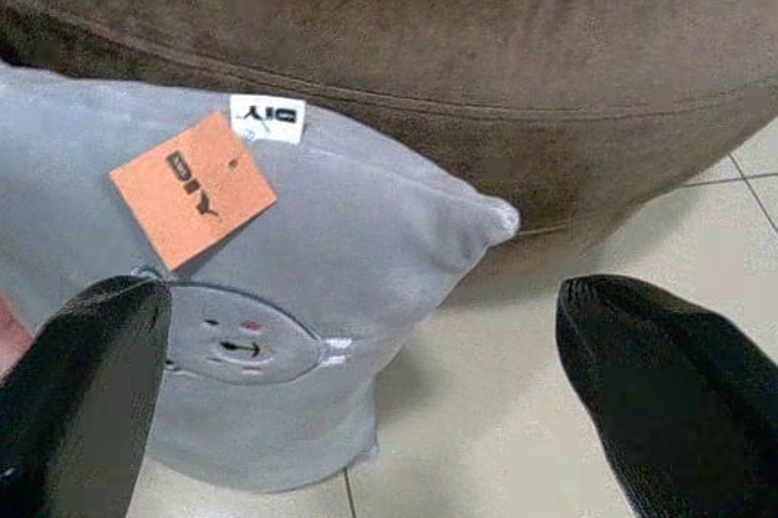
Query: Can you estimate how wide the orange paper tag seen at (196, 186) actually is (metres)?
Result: about 0.046 m
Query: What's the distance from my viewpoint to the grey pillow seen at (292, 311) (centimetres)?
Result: about 24.2 cm
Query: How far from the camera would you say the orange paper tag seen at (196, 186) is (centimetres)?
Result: about 21.4 cm
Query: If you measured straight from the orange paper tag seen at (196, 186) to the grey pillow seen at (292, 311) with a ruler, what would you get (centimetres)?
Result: about 6.4 cm
